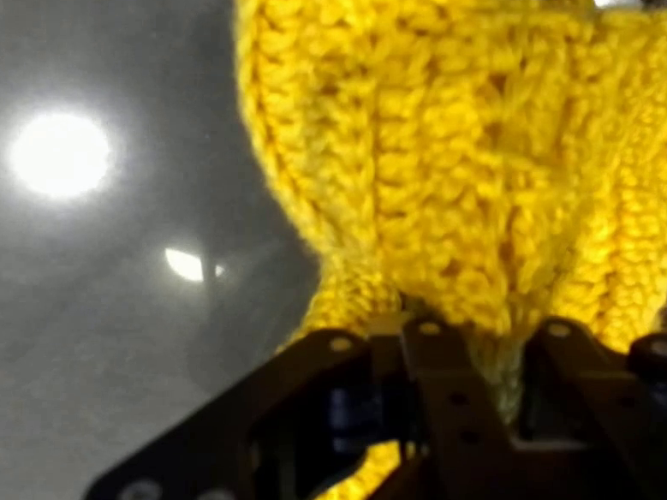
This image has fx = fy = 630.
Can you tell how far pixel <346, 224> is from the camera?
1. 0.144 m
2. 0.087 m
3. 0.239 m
1. 0.144 m
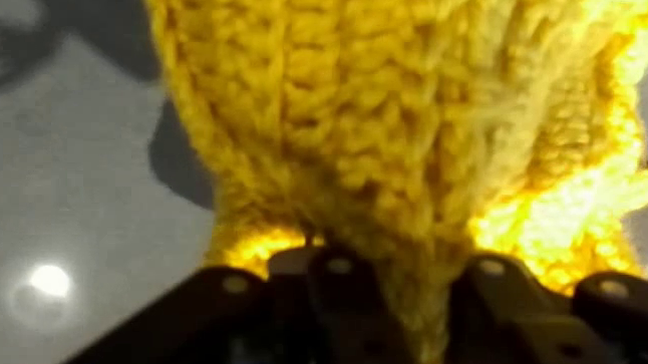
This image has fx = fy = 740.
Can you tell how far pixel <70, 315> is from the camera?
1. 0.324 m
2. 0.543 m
1. 0.324 m
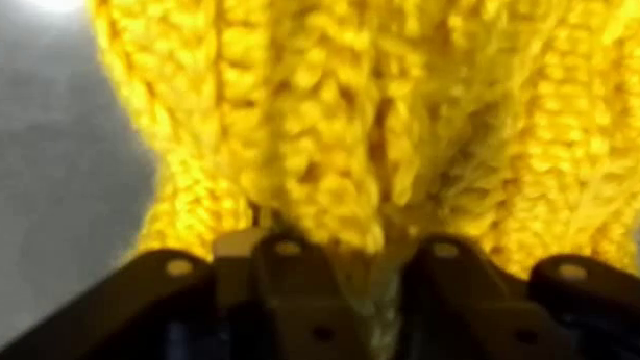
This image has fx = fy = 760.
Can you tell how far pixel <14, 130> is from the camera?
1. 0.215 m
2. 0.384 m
1. 0.215 m
